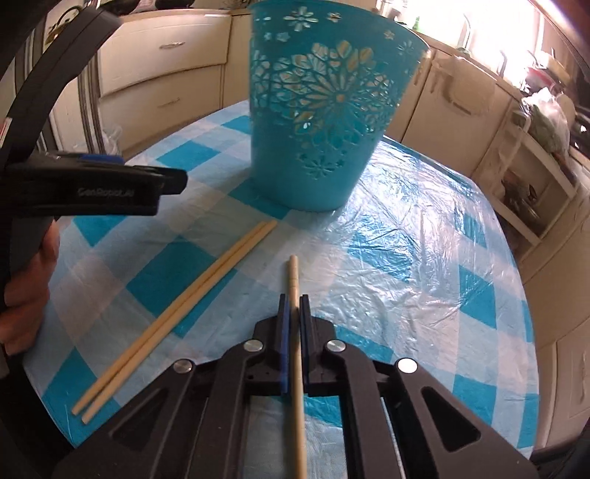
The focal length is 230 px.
Can you tell how far the desk at (424, 258) is from the camera?
Answer:
The camera is 17.8 centimetres from the desk at (424, 258).
Is the single wooden chopstick at (293, 276) farther from the camera than the spot at (217, 364), or is it the other way around?
Answer:
I think the single wooden chopstick at (293, 276).
What's the distance to the teal cut-out basket at (325, 122) from the camera position?
Answer:
Its depth is about 12.5 centimetres.
Is the spot at (276, 141) in front of the spot at (328, 92), as seen from the camera? Reply YES or NO.
Answer:
NO
I want to know how far the spot at (302, 88) is from the camera.
Answer:
It's about 10.9 centimetres away.
When you look at this picture and think about how far things are from the camera, which would you say is nearer, the spot at (387, 404) or the spot at (308, 182)?
Answer:
The spot at (387, 404), I think.
How far does the spot at (467, 383) lie from the point of view of this shot?
Answer:
10.3 centimetres from the camera.
